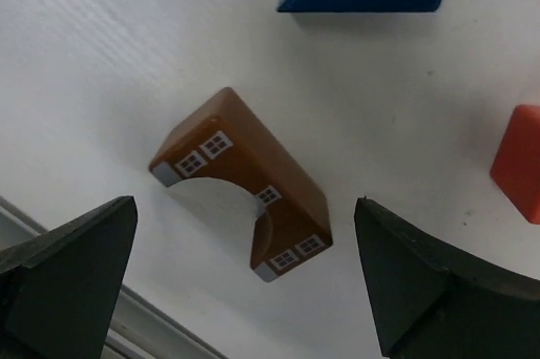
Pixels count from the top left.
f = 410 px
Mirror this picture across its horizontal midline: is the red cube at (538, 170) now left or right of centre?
Right
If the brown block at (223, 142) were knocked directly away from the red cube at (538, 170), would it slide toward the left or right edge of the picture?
Left
